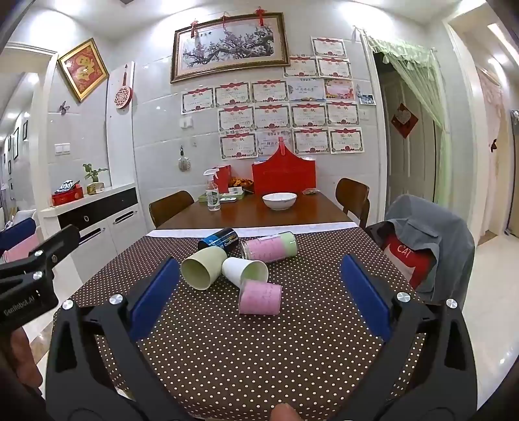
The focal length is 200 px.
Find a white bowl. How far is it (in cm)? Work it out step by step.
Pixel: (276, 205)
Edges: (263, 201), (295, 201)
Span in the image = 295 - 263 = 32 px
True span: about 14.8 cm
Distance from the camera = focal length * true span / span in the image = 200 * 14.8 / 32 = 92.5 cm
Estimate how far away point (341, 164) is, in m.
1.443
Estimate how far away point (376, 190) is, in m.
1.469
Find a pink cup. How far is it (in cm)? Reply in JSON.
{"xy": [258, 297], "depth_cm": 30.5}
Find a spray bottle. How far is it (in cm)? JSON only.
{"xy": [211, 189], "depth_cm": 103.8}
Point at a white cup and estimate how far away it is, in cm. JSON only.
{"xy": [236, 269], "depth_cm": 37.9}
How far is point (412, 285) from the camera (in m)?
0.508
